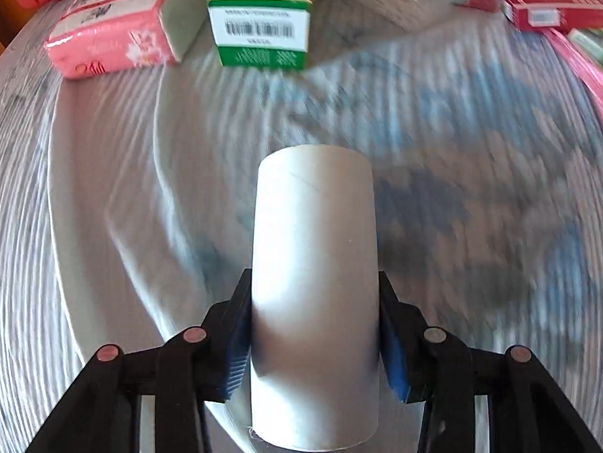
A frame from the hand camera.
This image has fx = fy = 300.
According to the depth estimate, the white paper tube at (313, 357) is 8 centimetres from the camera.
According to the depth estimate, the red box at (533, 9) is 17 centimetres from the camera.
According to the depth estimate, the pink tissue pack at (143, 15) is 13 centimetres from the camera.
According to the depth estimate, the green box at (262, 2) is 12 centimetres from the camera.
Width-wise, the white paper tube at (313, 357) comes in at 4 centimetres.
